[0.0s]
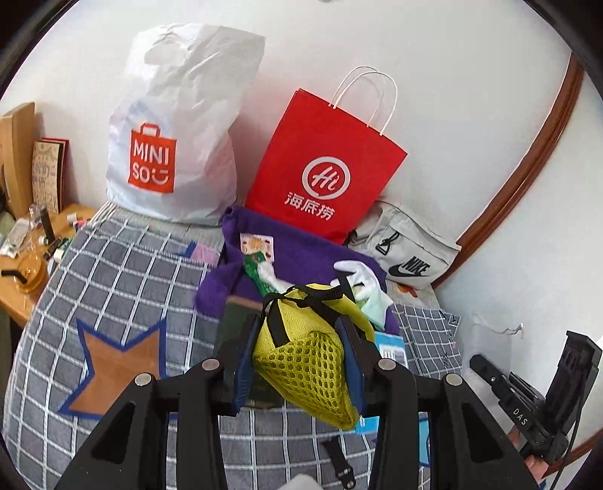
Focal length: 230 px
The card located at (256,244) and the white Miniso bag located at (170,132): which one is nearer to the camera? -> the white Miniso bag
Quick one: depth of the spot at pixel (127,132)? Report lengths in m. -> Looks like 0.222 m.
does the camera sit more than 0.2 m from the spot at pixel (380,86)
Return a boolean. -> True
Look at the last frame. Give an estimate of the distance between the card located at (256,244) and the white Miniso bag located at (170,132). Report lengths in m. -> I get 0.246 m.
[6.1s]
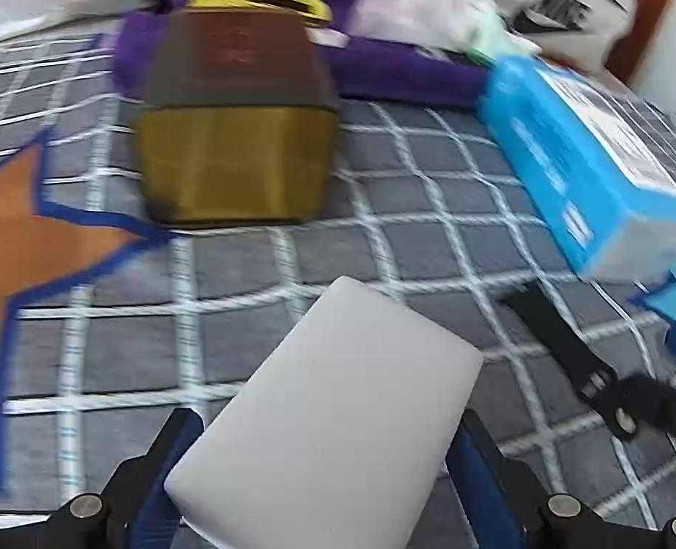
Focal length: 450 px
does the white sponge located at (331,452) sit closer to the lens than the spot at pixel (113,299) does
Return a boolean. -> True
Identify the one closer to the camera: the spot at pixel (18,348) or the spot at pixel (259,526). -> The spot at pixel (259,526), by the look of it.
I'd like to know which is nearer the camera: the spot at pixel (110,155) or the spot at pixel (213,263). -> It looks like the spot at pixel (213,263) is nearer.
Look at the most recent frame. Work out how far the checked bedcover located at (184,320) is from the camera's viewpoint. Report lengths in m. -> Roughly 0.158 m.
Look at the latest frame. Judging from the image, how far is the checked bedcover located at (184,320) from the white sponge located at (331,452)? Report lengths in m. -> 0.089 m or so.
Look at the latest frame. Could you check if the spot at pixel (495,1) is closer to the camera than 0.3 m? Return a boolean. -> False
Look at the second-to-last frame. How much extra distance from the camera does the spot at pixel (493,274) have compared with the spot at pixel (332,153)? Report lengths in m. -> About 0.210 m.
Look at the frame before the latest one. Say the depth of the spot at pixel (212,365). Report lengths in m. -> Somewhere near 0.074 m.
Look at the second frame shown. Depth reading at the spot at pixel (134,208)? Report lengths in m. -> Close to 0.187 m.
